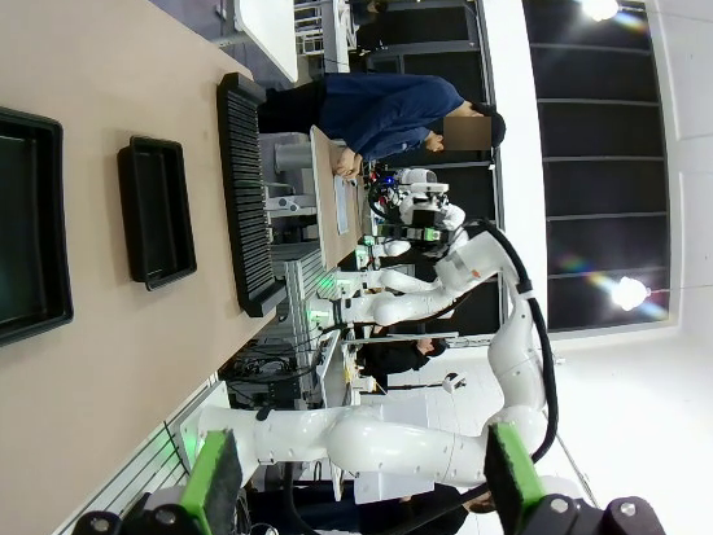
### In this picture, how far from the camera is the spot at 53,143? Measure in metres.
0.362 metres.

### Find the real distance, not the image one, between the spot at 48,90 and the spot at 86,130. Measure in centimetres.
7.6 centimetres.

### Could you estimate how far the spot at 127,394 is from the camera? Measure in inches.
19.8 inches.

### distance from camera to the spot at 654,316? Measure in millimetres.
5152 millimetres.

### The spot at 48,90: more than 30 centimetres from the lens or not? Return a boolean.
True

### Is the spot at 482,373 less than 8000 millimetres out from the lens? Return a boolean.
True

